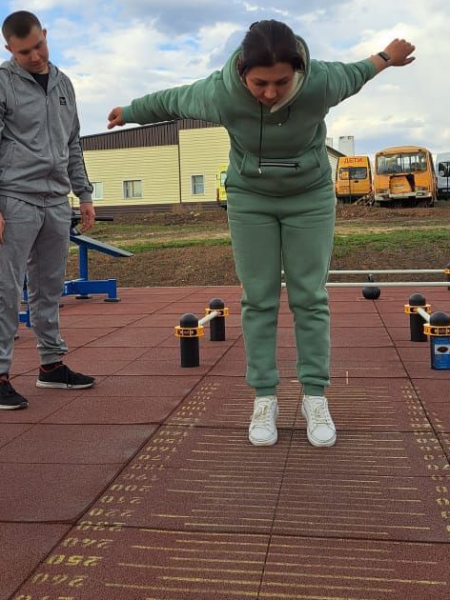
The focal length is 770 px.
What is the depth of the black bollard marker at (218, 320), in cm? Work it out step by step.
Edge pixels: (216, 297), (217, 341)
Physical span parallel to the image plane ~ 33.1 cm
Apparent span = sqrt((217 - 216)**2 + (341 - 297)**2) = 44 px
Distance = focal length * physical span / apparent span = 770 * 33.1 / 44 = 579.2 cm
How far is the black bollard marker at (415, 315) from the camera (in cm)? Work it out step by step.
Edge pixels: (414, 293), (421, 342)
Physical span parallel to the image plane ~ 35.9 cm
Apparent span = sqrt((421 - 414)**2 + (342 - 293)**2) = 49 px
Distance = focal length * physical span / apparent span = 770 * 35.9 / 49 = 564.1 cm
